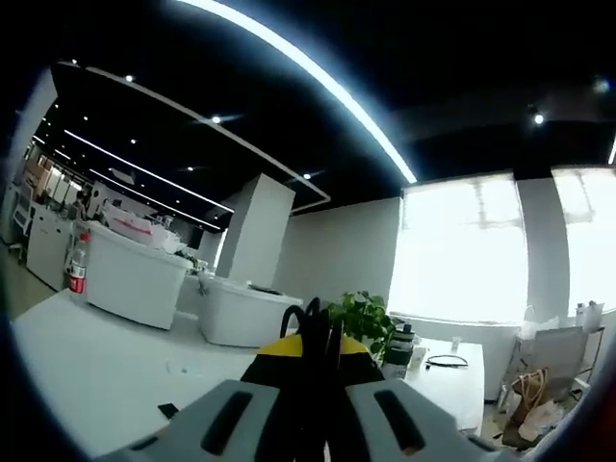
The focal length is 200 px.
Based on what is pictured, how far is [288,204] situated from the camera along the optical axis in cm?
329.4

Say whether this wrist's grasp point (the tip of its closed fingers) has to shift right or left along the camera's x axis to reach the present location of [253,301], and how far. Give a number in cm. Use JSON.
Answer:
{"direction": "left", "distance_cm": 21.3}

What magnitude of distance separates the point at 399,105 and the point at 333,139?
0.978m

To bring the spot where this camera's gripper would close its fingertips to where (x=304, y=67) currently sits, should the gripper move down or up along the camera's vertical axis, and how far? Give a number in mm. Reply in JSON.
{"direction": "up", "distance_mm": 1280}

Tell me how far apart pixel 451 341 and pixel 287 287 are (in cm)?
304.5

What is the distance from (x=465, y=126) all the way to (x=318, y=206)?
3111 mm

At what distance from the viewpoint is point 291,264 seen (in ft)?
13.322

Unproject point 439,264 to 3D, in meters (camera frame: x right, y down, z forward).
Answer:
(1.486, 0.354, 2.075)

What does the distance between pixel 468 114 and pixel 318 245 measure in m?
3.158

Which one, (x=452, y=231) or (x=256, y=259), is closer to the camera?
(x=452, y=231)

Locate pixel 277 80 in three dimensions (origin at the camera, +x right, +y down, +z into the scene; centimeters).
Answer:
(-39.0, -162.3, 165.9)

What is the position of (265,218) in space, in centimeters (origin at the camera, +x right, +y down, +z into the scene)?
(-74.1, -23.3, 297.3)

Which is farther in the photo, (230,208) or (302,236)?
(230,208)

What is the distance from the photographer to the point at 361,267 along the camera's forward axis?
2.851m

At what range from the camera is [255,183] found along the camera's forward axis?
301.4 cm

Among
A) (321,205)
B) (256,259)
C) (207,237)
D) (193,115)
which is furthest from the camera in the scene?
(207,237)

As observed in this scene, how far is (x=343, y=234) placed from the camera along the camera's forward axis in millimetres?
3363

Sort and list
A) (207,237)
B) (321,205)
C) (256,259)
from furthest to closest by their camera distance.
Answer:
(207,237)
(321,205)
(256,259)

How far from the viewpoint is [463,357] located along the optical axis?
2.493 feet

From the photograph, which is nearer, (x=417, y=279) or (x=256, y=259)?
(x=417, y=279)

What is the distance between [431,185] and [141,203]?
674.4cm

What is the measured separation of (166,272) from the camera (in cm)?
50.5

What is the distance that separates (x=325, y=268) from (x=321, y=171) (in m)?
1.563

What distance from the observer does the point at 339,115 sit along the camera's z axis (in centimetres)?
199.5

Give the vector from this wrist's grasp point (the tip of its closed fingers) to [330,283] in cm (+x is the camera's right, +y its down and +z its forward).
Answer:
(25.5, 72.5, 302.6)

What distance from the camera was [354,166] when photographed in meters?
2.755

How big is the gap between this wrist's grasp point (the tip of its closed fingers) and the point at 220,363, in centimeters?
53.2
